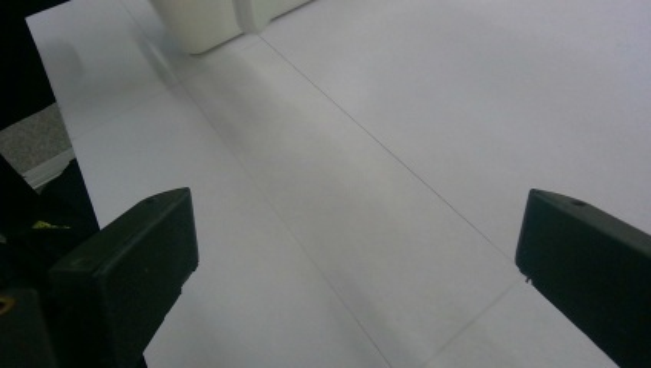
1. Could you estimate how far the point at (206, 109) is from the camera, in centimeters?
29.3
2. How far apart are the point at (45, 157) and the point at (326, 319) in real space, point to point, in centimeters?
146.8
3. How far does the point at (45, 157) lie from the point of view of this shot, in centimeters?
122.0
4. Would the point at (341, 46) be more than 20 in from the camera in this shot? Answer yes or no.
No
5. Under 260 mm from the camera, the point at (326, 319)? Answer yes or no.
Yes
